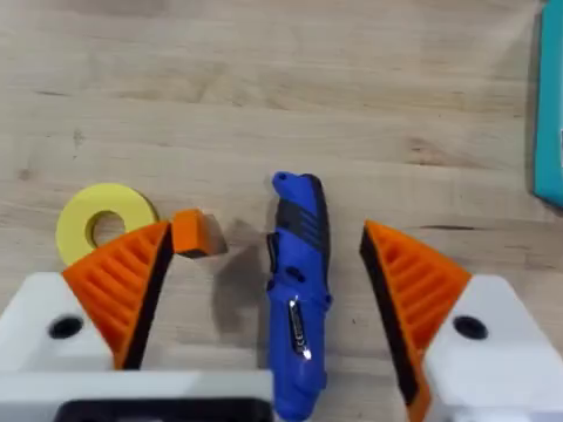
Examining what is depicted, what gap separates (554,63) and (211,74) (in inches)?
12.78

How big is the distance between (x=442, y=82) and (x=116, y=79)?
1.064ft

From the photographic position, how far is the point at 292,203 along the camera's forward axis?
0.371 meters

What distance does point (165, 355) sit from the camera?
0.379 meters

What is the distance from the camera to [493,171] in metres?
0.421

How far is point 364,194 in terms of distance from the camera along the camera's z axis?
412 millimetres

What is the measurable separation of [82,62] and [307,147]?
24.2 cm

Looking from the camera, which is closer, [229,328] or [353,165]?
[229,328]

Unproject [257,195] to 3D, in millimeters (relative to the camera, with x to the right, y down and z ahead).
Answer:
(-23, -15, 406)

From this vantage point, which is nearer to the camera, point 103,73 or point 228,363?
point 228,363

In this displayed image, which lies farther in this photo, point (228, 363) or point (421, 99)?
point (421, 99)

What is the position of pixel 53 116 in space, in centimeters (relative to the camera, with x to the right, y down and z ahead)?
(-22.5, -9.3, 40.9)

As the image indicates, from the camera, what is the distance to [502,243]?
410 millimetres

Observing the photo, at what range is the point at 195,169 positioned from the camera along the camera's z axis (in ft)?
1.337

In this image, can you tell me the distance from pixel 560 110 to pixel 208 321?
0.369 meters

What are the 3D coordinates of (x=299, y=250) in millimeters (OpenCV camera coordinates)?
(15, 33, 362)

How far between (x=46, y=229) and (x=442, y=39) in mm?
431

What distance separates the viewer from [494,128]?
42.8cm

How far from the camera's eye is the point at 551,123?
406 millimetres

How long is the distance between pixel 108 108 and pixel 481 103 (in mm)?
367

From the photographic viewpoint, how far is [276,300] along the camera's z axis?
355mm
